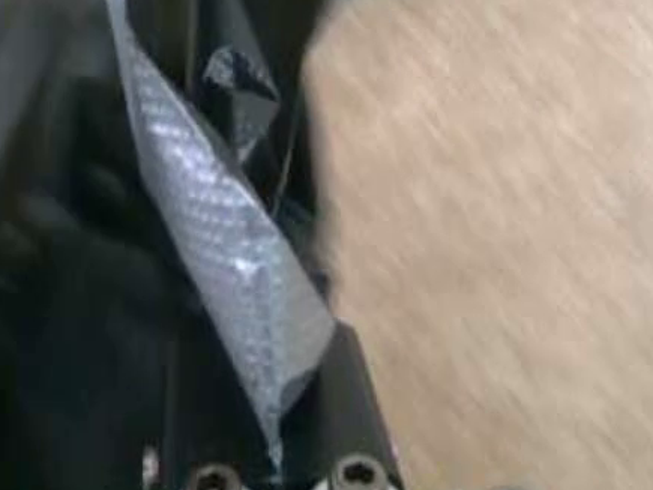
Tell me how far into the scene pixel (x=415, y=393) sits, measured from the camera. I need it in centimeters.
44.3 cm from the camera.

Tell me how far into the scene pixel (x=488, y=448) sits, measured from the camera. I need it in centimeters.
42.3 cm from the camera.

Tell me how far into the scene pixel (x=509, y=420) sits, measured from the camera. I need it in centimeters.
42.6 cm from the camera.

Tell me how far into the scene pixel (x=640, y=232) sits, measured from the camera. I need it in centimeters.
44.9 cm from the camera.

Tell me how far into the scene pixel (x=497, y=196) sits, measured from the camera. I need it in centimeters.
47.7 cm from the camera.

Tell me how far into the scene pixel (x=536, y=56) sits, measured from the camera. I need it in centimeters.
50.8 cm from the camera.

